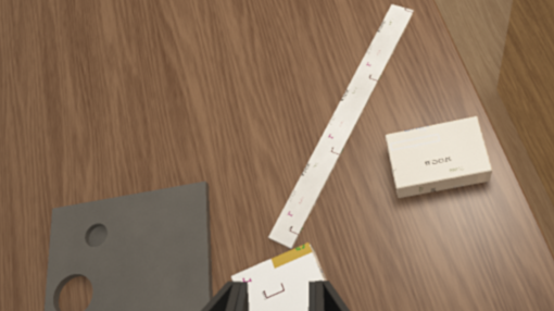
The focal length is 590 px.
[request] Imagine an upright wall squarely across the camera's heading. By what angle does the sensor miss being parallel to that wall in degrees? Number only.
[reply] 62
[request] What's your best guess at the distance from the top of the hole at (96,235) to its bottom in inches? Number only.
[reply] 0.3
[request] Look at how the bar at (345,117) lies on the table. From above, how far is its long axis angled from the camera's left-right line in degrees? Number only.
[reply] 61
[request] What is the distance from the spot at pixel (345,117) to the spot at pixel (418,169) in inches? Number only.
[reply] 3.7
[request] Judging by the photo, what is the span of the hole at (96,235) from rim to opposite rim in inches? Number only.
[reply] 0.9
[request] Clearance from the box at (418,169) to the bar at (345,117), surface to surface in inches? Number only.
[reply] 1.4
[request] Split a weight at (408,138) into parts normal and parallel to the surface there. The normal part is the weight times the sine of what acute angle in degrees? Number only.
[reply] 90
